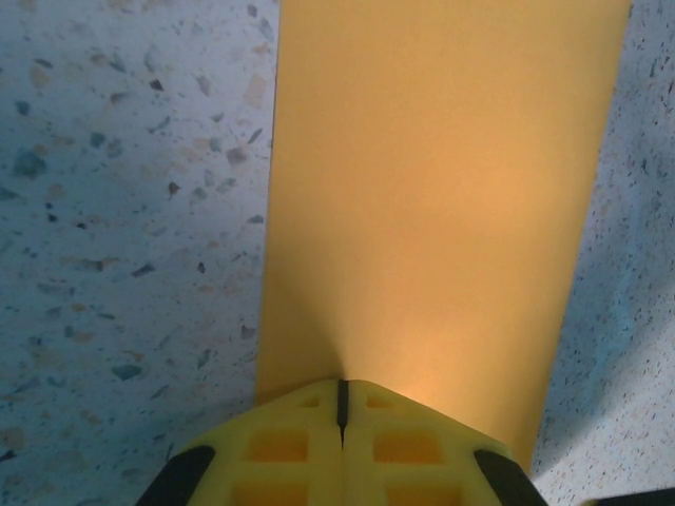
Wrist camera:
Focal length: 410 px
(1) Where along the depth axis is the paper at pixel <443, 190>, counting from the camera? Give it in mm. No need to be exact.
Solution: approx. 97 millimetres
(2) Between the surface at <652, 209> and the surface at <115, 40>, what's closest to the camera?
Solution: the surface at <115, 40>
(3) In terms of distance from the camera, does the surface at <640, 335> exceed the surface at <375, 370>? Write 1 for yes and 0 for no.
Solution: 1
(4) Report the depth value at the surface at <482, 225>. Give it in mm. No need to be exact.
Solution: approx. 107 millimetres
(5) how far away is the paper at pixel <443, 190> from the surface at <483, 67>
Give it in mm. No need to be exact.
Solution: approx. 30 millimetres
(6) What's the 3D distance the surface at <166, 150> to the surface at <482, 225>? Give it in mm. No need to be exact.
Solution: approx. 79 millimetres
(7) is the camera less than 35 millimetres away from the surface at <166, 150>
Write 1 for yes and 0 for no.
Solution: 0
